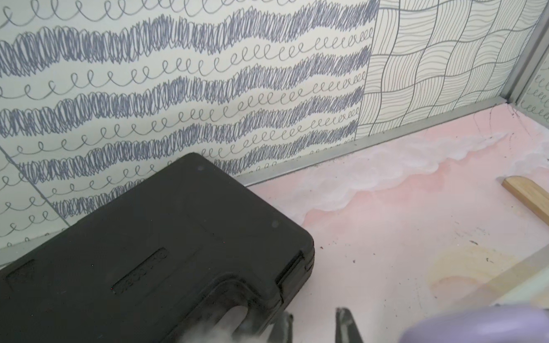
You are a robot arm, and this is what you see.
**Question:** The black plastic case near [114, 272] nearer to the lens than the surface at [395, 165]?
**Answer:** Yep

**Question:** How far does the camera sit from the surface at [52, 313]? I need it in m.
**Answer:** 0.225 meters

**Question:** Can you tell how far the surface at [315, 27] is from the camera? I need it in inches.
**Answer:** 12.7 inches

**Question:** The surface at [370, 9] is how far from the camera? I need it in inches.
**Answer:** 12.9 inches

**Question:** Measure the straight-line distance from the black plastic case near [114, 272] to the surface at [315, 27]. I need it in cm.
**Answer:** 30.2 centimeters

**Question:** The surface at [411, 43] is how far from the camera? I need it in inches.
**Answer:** 15.0 inches

